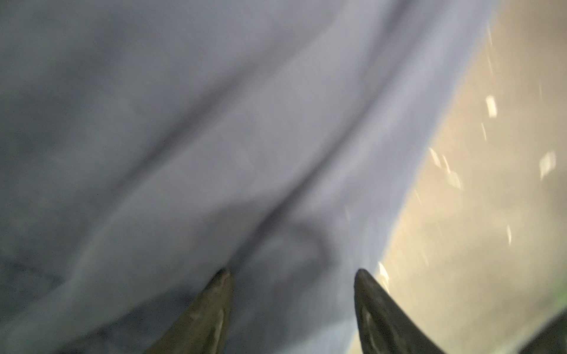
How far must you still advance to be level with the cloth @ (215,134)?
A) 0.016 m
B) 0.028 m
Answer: B
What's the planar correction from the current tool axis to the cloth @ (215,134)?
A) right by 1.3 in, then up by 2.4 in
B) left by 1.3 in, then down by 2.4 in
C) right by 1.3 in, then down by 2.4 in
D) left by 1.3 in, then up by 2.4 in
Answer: D
